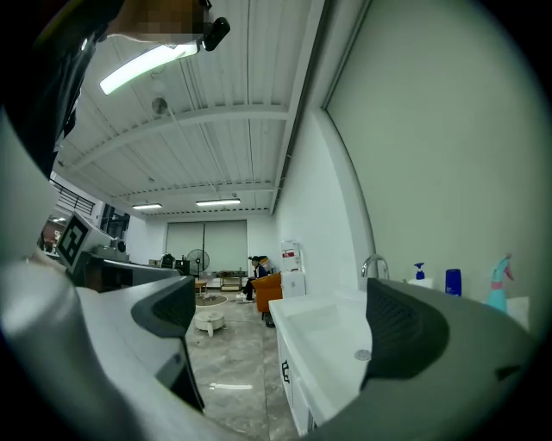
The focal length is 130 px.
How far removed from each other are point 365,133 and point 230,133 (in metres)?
1.825

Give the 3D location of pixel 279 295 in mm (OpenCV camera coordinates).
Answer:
(34, 1211, 1821)

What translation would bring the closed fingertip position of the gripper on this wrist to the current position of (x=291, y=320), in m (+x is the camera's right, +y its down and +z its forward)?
(0.079, 0.474, 0.444)

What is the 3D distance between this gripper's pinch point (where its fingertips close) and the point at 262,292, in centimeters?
211.9

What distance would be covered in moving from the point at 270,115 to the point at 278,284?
93.33 inches

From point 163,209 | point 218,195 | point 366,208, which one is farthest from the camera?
point 163,209

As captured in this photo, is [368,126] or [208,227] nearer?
[368,126]

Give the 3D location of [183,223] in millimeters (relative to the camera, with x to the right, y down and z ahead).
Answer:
(-3481, 273, 4206)

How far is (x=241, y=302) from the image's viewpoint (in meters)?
2.649

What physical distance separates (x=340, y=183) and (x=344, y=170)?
0.136 meters

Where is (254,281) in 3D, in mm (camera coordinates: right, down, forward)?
(-379, 1047, 1949)

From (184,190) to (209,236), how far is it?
1.956m

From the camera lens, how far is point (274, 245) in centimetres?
448.7

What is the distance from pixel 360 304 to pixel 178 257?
204.85 inches

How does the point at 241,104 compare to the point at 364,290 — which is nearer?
the point at 364,290

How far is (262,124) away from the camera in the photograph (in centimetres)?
167.7

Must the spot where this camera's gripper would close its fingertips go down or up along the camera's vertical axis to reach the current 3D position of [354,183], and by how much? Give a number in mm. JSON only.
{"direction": "up", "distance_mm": 289}

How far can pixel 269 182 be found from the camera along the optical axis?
3.203m

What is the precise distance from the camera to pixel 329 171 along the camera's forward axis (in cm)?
97.4

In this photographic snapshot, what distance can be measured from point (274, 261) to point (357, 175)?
3.950 meters

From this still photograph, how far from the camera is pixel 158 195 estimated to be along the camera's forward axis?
8.915 feet

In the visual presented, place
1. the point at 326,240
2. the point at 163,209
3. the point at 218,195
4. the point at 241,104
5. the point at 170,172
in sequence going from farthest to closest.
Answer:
the point at 163,209, the point at 218,195, the point at 170,172, the point at 241,104, the point at 326,240

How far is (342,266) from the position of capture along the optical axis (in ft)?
2.675

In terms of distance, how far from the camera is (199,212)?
4.386 metres

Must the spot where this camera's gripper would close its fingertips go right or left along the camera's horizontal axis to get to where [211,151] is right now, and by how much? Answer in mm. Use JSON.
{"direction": "left", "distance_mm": 1146}

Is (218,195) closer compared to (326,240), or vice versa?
(326,240)

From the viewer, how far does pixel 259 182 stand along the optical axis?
3.160 meters
